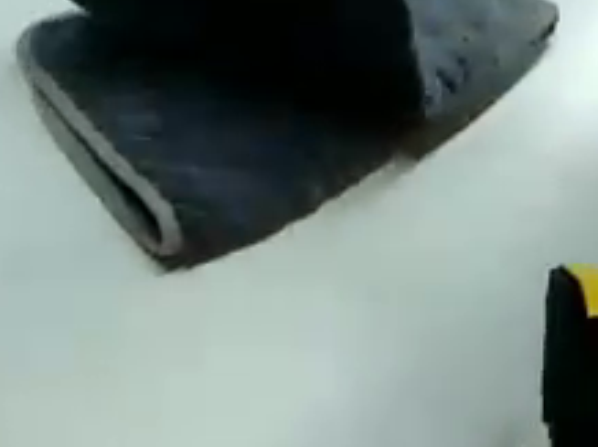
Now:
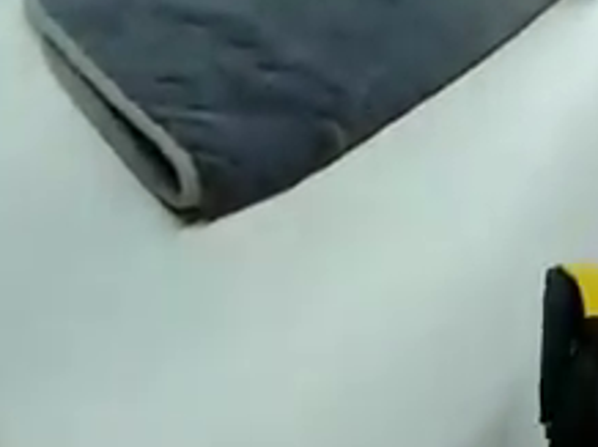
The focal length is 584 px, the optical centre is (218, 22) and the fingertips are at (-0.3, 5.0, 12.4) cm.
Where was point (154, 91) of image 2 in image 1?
[140, 145]
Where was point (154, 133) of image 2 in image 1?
[139, 185]
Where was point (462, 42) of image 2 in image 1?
[444, 96]
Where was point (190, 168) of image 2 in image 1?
[172, 219]
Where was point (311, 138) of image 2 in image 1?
[289, 190]
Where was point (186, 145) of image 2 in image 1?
[169, 197]
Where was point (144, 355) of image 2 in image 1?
[127, 394]
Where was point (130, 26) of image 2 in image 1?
[117, 80]
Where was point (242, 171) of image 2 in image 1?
[223, 222]
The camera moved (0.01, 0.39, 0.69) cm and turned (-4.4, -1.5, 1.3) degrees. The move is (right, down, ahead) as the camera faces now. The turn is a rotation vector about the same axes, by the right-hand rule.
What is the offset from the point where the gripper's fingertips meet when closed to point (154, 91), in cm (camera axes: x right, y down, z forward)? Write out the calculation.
Same point in image 1: (140, 145)
Lens distortion: small
Without the rotation = (140, 145) rotated by (4.4, 1.5, -1.3) degrees = (159, 100)
Disparity in y = 100 - 91 = 9 px, too small to triangulate
Depth by eye ≈ 20.9 cm
Right of the camera = (x - centre x) × depth / focal length = (154 - 218) × 20.9 / 584 = -2.3 cm
Down from the camera = (y - centre y) × depth / focal length = (91 - 22) × 20.9 / 584 = 2.5 cm
Offset = (right, down, depth) - fingertips = (-2.3, 2.5, 20.9) - (-0.3, 5.0, 12.4) = (-2.0, -2.5, 8.5) cm
Would closing now pinch that exact spot? no
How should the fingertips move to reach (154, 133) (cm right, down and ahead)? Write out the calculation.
Same point in image 1: (139, 185)
Lens distortion: small
Without the rotation = (139, 185) rotated by (4.4, 1.5, -1.3) degrees = (159, 139)
Disparity in y = 139 - 133 = 6 px, too small to triangulate
Depth by eye ≈ 19.1 cm
Right of the camera = (x - centre x) × depth / focal length = (154 - 218) × 19.1 / 584 = -2.1 cm
Down from the camera = (y - centre y) × depth / focal length = (133 - 22) × 19.1 / 584 = 3.6 cm
Offset = (right, down, depth) - fingertips = (-2.1, 3.6, 19.1) - (-0.3, 5.0, 12.4) = (-1.8, -1.4, 6.7) cm
Would closing now pinch that exact spot? no
